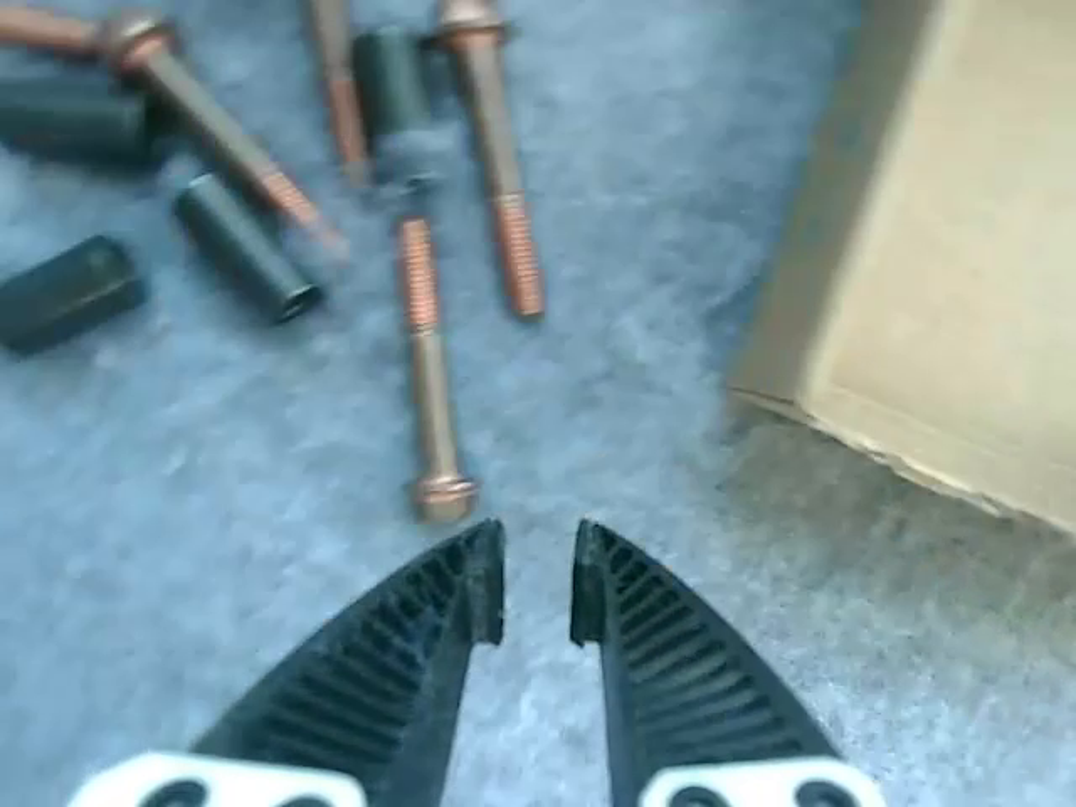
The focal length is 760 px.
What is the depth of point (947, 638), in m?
0.20
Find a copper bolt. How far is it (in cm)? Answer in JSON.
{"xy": [446, 495], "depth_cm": 18.0}
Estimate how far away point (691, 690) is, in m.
0.09
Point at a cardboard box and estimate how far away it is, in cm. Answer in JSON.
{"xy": [913, 335], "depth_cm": 19.7}
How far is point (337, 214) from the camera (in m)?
0.19
